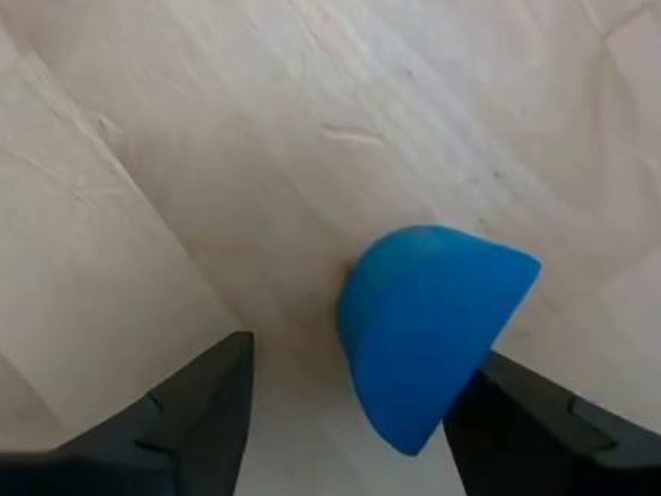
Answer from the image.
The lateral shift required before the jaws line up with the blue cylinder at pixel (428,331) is 0.4 in right.
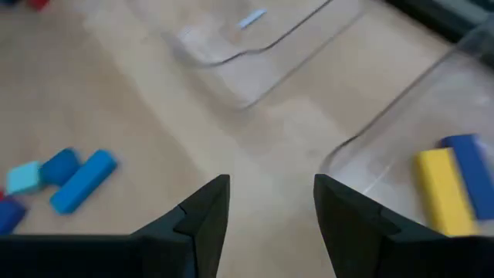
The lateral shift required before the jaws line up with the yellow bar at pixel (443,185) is 6.3 in right.
